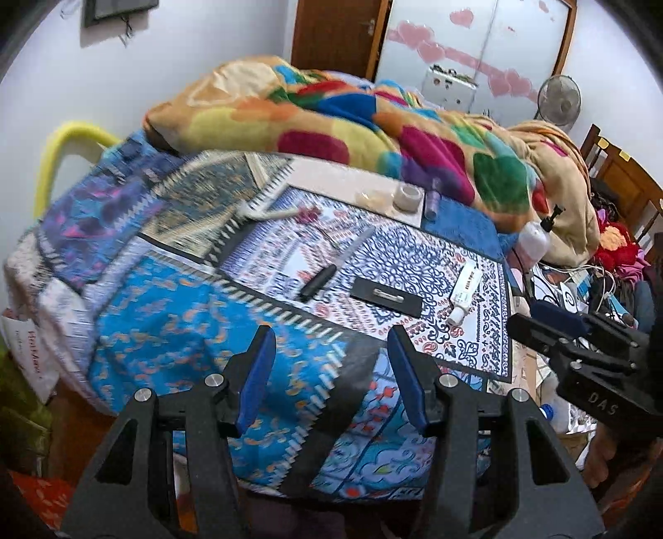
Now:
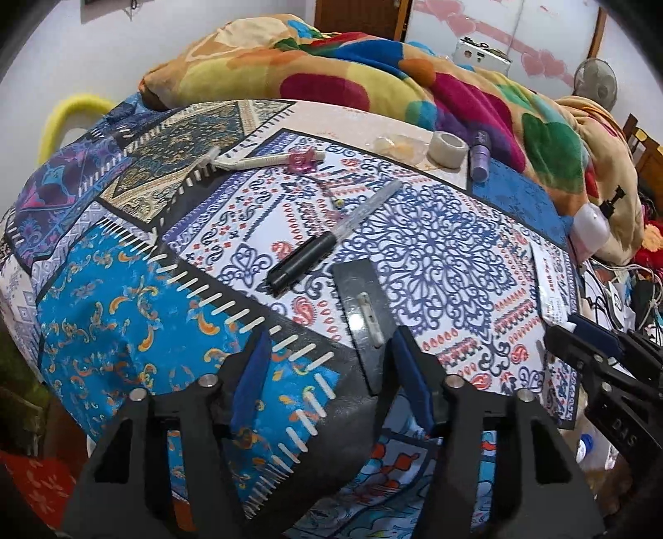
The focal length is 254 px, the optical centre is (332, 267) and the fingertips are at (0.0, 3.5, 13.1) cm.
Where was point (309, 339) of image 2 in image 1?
[327, 325]
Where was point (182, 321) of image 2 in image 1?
[246, 321]
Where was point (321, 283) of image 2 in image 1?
[330, 294]
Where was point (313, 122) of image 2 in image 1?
[310, 179]
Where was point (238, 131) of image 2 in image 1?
[253, 185]
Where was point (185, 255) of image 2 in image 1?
[240, 280]
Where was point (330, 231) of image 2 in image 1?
[333, 263]
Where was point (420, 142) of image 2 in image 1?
[388, 194]
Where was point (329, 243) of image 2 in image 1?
[333, 270]
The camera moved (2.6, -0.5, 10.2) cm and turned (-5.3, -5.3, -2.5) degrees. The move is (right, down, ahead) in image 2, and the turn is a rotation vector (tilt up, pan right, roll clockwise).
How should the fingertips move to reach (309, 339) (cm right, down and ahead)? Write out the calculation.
Same point in image 1: (327, 325)
Lens distortion: small
Without the rotation = (327, 325) rotated by (5.3, 5.3, 2.5) degrees = (348, 301)
Shift in x = 348 - 309 = 39 px
Pixels from centre = 348 - 332 = 16 px
Depth = (focal length · move right - pixels from centre · move ahead) / shift = (254 · 2.6 - 16 · 10.2) / 39 = (660.4 - 163.2) / 39 = 497.2 / 39 = 12.7 cm
Right of the camera = (x - centre x) · depth / focal length = (309 - 332) · 12.7 / 254 = -1.1 cm
Down from the camera = (y - centre y) · depth / focal length = (339 - 267) · 12.7 / 254 = 3.6 cm
From the fingertips = (right, down, depth) - fingertips = (-1.1, 3.6, 12.7) - (0.0, 3.5, 13.1) = (-1.1, 0.1, -0.4) cm
Between the fingers? yes
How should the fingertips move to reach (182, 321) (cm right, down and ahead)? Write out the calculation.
Same point in image 1: (246, 321)
Lens distortion: too large to triangulate
Estimated depth ≈ 12.2 cm
Right of the camera ≈ -8.4 cm
Down from the camera ≈ 3.0 cm
From the fingertips = (right, down, depth) - fingertips = (-8.4, 3.0, 12.2) - (0.0, 3.5, 13.1) = (-8.4, -0.5, -0.9) cm
Between the fingers? no
